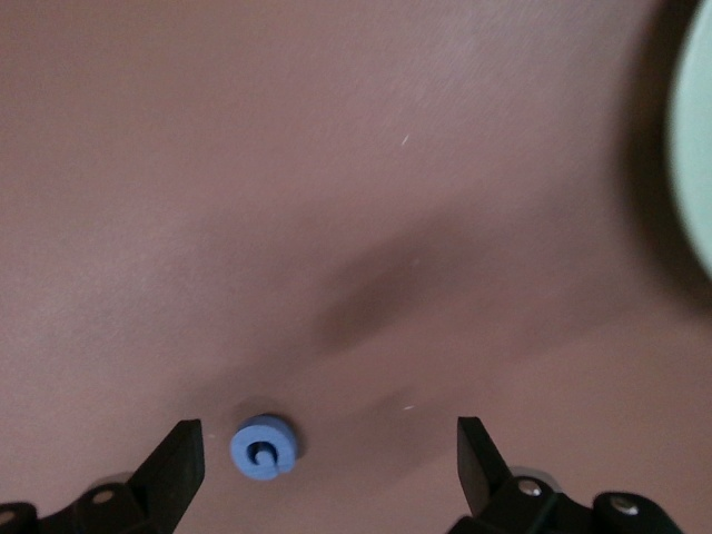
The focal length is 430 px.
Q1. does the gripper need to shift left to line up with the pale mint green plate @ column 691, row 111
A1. Nope

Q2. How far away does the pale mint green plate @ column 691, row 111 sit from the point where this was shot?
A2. Approximately 14.8 centimetres.

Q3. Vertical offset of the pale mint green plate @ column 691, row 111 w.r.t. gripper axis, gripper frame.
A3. 11.5 centimetres up in the tool frame.

